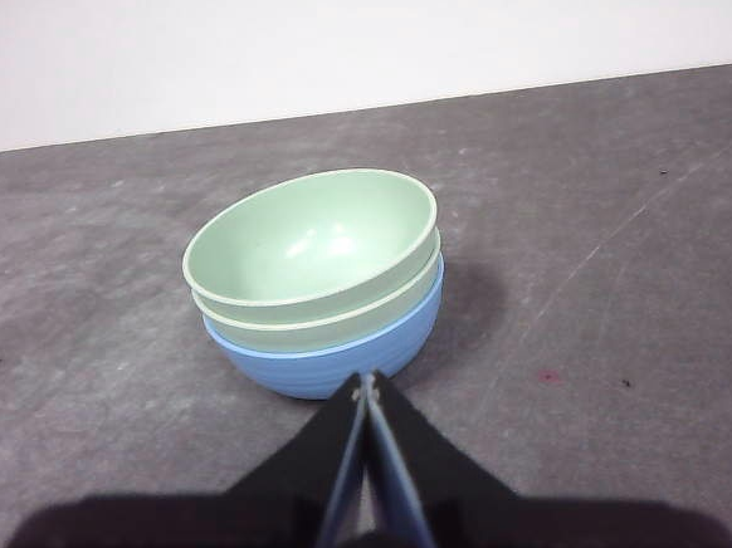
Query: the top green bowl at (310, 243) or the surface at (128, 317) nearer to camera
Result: the top green bowl at (310, 243)
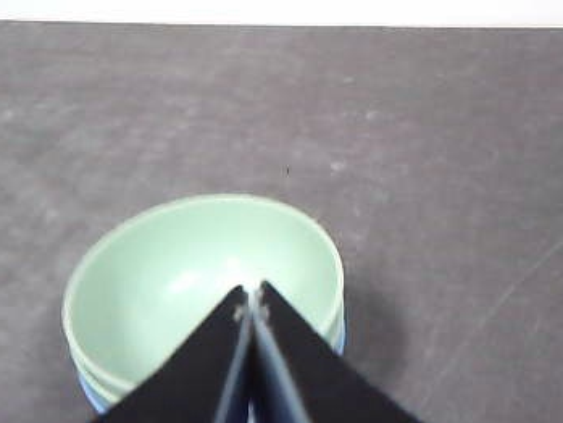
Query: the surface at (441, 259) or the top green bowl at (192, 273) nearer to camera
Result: the top green bowl at (192, 273)
